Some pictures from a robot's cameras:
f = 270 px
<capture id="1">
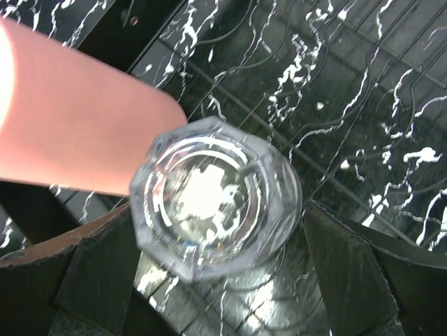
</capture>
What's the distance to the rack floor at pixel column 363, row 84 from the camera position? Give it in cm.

I'd estimate 20.6 centimeters.

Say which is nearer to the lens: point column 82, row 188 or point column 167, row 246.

It looks like point column 167, row 246 is nearer.

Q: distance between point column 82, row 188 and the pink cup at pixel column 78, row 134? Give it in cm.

Straight line: 4.5 centimeters.

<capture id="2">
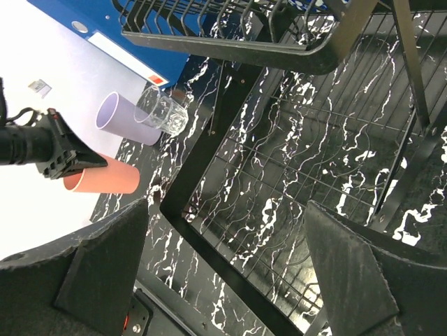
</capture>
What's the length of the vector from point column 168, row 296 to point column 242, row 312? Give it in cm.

About 15.9 centimeters apart.

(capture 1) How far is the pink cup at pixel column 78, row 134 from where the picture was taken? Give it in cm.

11.4 centimeters.

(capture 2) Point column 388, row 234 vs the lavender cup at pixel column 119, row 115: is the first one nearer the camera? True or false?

true

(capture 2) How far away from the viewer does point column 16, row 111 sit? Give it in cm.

Approximately 60.9 centimeters.

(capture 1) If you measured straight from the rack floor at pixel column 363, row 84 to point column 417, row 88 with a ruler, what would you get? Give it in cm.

I'd say 3.7 centimeters.

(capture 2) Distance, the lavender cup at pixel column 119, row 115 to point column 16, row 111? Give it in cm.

Around 25.7 centimeters.

